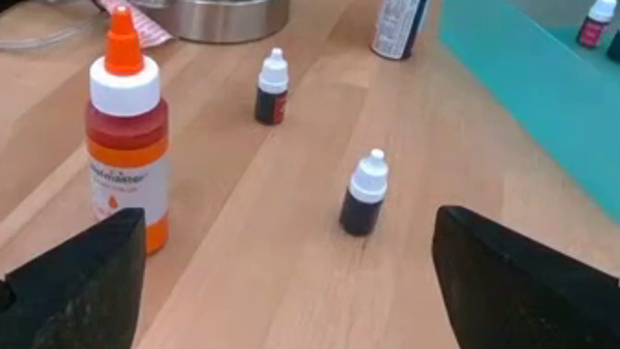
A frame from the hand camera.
(1) Need depth of pixel x=85, y=296 from the camera. In cm, please.
Solution: 7.2
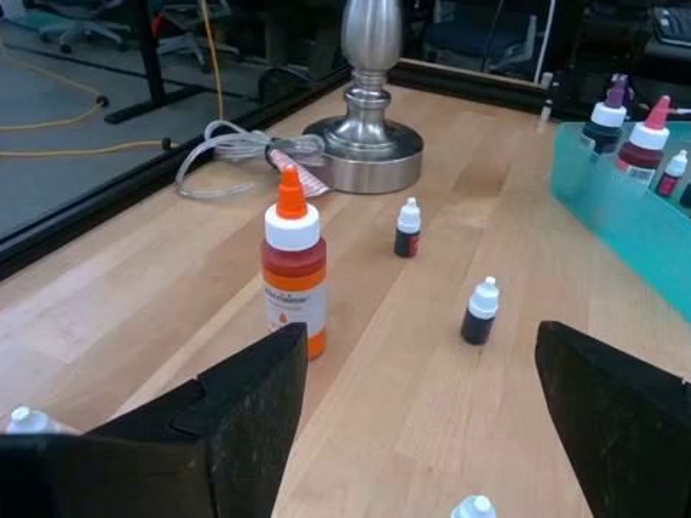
(2) Need depth of pixel x=33, y=51 from the camera. In cm, please.
Solution: 385.8
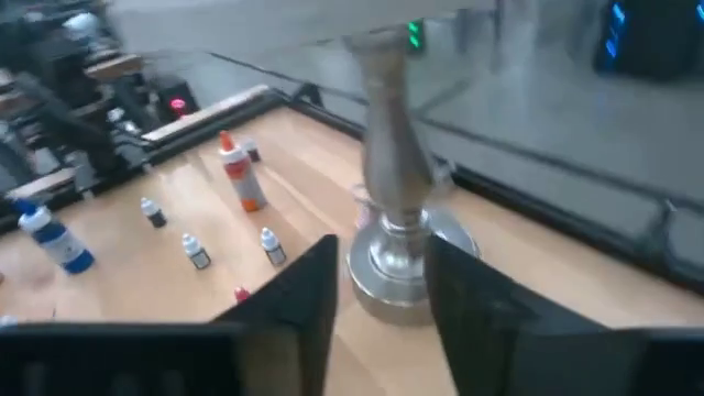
(3) Need depth of pixel x=394, y=198 from the camera. In cm, please.
Solution: 28.4
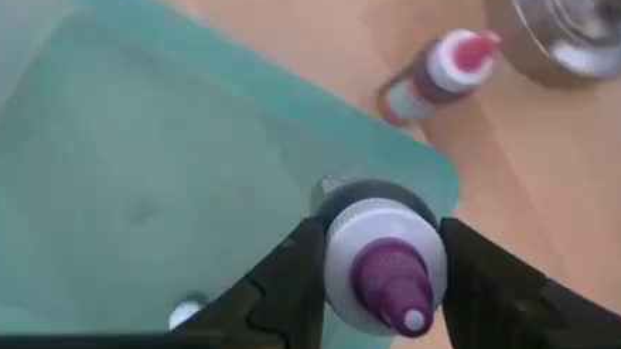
(4) Need depth of pixel x=193, y=233 from the camera. In cm, please.
Solution: 28.3
